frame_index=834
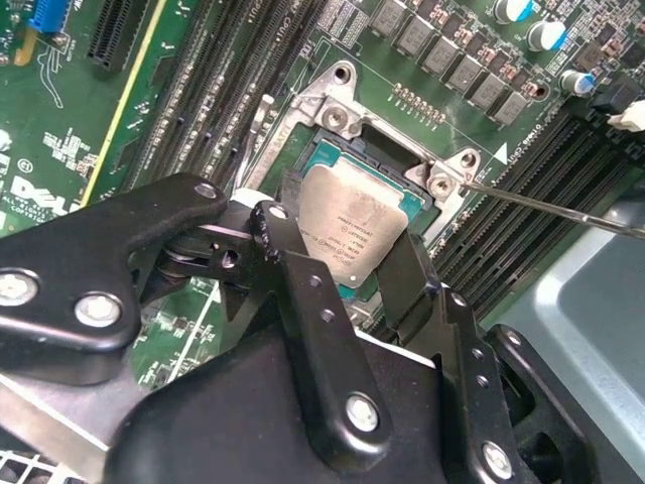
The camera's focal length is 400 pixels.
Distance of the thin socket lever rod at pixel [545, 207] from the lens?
about 11.5 cm
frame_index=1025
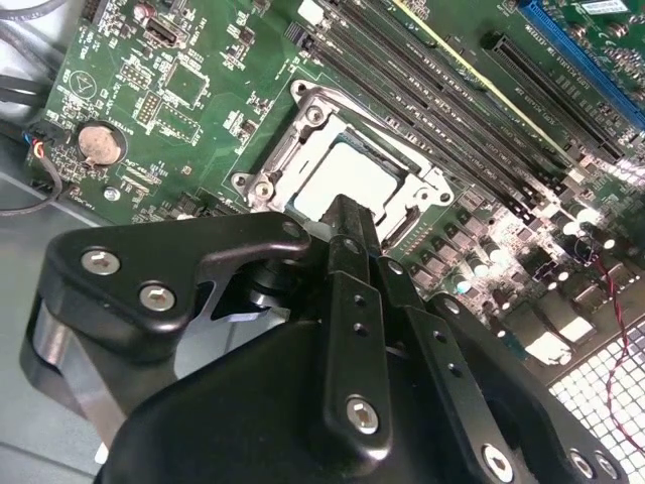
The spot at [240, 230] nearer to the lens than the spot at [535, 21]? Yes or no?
yes
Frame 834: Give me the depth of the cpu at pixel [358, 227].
about 14.9 cm
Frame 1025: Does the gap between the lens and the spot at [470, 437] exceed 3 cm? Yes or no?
yes
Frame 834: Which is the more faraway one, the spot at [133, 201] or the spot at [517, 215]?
the spot at [517, 215]
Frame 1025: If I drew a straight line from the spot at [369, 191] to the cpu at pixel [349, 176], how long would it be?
about 1.4 cm
